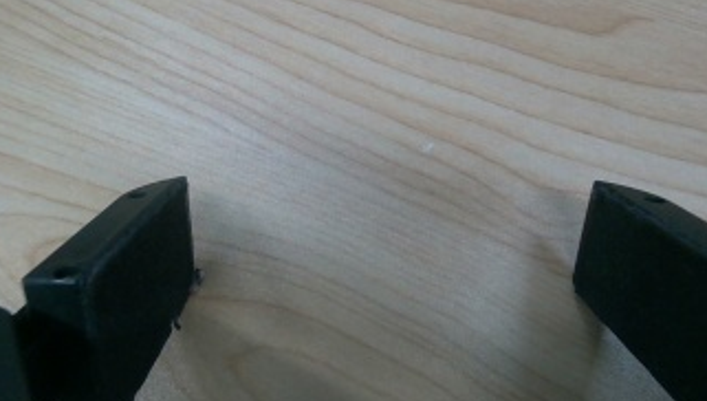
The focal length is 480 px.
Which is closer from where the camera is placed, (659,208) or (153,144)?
(659,208)

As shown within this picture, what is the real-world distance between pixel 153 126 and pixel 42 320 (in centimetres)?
6.9

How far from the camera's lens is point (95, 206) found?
0.109 m

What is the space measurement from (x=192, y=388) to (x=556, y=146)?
3.90 inches

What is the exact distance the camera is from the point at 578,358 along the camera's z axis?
99 millimetres

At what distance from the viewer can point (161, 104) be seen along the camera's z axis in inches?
4.80

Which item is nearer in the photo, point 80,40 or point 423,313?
point 423,313

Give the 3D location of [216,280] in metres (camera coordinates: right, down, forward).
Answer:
(-0.029, 0.017, 0.103)

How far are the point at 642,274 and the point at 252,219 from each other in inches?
2.99

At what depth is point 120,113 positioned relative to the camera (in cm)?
12.1

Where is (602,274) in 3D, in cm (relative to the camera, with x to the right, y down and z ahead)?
(4.3, 1.3, 8.5)

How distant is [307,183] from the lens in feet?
0.372

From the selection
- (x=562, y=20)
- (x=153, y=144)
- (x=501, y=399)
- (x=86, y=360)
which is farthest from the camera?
(x=562, y=20)

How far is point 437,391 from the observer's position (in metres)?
0.095

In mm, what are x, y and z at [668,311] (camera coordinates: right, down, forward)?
(46, 16, 72)

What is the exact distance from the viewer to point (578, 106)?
4.91 inches

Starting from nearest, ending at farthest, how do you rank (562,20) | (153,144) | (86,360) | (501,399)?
(86,360)
(501,399)
(153,144)
(562,20)

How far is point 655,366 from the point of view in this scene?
7.5 centimetres

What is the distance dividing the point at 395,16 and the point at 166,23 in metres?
0.066

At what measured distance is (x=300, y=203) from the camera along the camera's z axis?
0.364 ft

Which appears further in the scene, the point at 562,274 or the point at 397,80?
the point at 397,80

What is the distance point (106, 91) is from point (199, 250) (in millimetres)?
53
